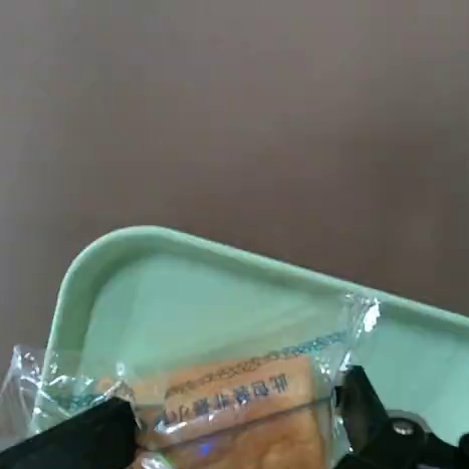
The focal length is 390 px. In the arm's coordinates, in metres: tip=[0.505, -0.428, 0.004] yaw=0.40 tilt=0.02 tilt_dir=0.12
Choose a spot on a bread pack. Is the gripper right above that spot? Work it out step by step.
Bread pack: at (237, 402)
Spot straight below the gripper: (238, 372)
Error right in the picture ≈ 0.001 m
Error up in the picture ≈ 0.001 m
Picture right, in the arm's axes = (cos(yaw), sin(yaw)) = (cos(0.40), sin(0.40)) = (0.921, 0.389)
Picture up, in the arm's axes = (-sin(yaw), cos(yaw)) = (-0.389, 0.921)
Move = error right * picture right + error up * picture up = 0.001 * (0.921, 0.389) + 0.001 * (-0.389, 0.921) = (0.001, 0.001) m
Goal = tip + move = (0.505, -0.428) + (0.001, 0.001) = (0.506, -0.427) m
Distance to move = sqrt(0.001^2 + 0.001^2) = 0.001 m
Lined up (within 0.02 m)? 0.001 < 0.02, so yes
